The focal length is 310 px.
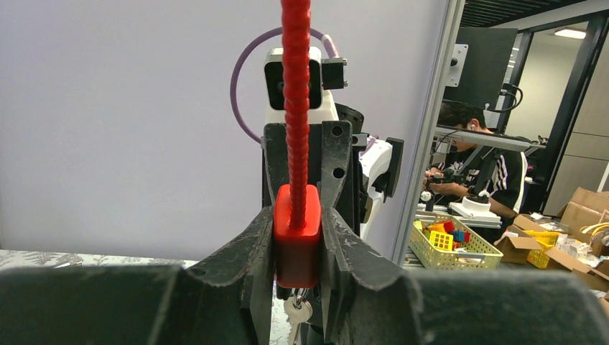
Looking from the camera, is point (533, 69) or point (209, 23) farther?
point (533, 69)

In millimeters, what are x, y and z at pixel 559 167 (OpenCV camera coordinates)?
(3290, -103, 3968)

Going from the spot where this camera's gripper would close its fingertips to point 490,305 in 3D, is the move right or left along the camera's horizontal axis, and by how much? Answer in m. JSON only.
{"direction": "right", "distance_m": 0.021}

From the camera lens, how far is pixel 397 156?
56.2 centimetres

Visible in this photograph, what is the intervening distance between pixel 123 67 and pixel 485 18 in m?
4.74

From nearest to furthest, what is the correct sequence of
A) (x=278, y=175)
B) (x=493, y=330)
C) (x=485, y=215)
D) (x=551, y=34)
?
(x=493, y=330), (x=278, y=175), (x=485, y=215), (x=551, y=34)

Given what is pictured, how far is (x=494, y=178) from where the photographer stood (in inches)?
54.44

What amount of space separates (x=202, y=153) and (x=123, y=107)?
0.669 ft

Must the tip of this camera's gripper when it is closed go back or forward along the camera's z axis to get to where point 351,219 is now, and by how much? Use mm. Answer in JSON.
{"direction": "forward", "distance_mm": 69}

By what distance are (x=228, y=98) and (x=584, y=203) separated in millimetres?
3829

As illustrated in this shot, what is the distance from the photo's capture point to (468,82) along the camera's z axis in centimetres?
85.3

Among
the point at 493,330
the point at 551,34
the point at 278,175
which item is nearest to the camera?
the point at 493,330

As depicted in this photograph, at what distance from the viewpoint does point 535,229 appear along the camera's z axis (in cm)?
310.4

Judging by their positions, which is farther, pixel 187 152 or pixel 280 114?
pixel 187 152

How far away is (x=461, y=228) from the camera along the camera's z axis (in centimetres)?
106.5

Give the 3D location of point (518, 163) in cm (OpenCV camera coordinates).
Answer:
(94.0, -5.4, 135.1)

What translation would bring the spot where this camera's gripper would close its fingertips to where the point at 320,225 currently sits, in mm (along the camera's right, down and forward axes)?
(8, 1, -27)

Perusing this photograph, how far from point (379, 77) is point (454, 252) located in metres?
0.52

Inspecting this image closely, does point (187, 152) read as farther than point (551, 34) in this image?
No

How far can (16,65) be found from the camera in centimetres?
66.0

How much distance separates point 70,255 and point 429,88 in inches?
38.11

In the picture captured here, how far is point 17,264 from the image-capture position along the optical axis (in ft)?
2.29

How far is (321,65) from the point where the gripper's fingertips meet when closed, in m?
0.13

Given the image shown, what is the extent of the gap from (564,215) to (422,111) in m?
3.51

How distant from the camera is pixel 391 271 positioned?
7.4 centimetres

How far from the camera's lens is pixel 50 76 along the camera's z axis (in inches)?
26.50

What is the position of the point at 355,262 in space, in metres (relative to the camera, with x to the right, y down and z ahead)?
(0.013, 0.023, 0.081)
